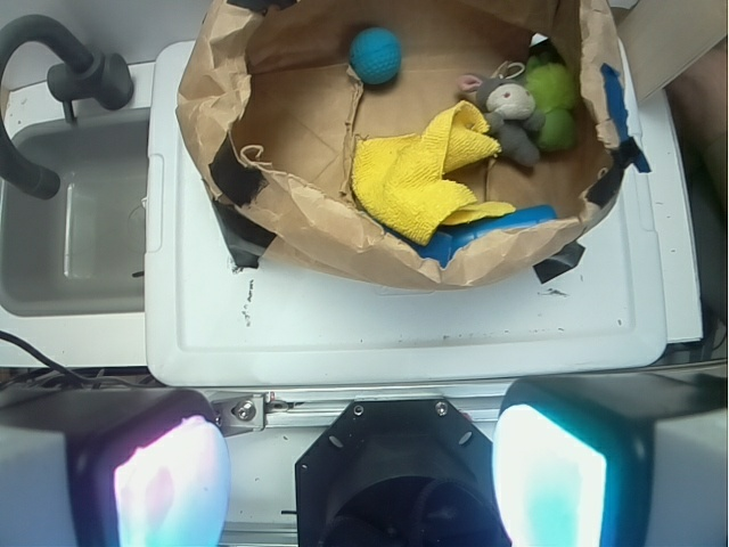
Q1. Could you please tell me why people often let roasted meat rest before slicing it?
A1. Resting helps the meat hold on to its juices when it is cut.

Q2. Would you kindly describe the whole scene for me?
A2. An open brown paper bag sits on a white surface and holds a few soft toys, a ball, a yellow cloth and something blue. To the left there is a grey sink with a dark faucet. Parts of the gripper, with two brightly glowing areas, are visible along the bottom.

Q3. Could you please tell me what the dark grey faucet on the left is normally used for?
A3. It is normally used to run water into the sink for washing or rinsing.

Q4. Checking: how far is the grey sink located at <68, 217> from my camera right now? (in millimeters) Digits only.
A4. 380

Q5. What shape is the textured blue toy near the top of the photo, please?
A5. Round, like a sphere.

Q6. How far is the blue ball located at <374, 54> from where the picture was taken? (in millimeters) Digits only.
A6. 268

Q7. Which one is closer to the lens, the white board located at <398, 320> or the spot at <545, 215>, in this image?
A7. spot at <545, 215>

